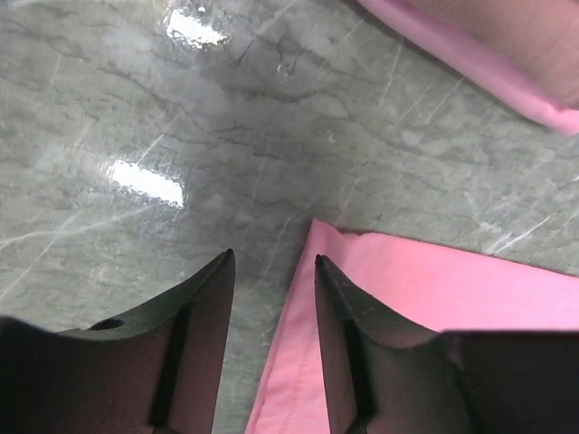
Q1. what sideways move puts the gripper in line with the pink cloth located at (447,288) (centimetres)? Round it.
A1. It comes to 9 centimetres right.

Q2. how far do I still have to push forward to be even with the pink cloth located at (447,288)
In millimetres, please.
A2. 12 millimetres from the fingertips.

